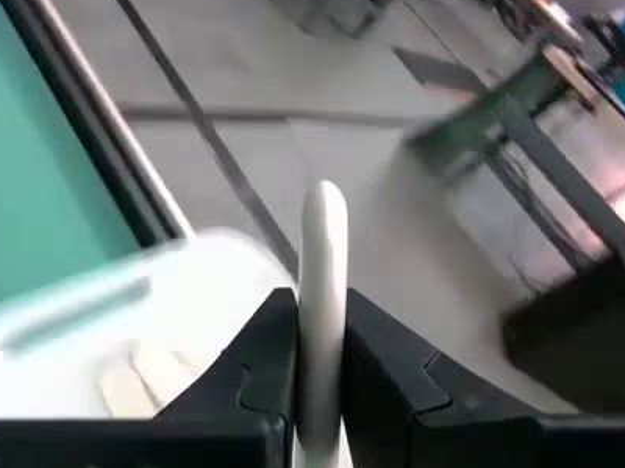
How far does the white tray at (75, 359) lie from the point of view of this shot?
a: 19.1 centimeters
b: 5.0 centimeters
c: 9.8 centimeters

a

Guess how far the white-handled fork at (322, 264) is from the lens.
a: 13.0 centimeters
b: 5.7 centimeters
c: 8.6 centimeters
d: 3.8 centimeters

c

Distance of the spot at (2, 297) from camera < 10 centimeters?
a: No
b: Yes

a

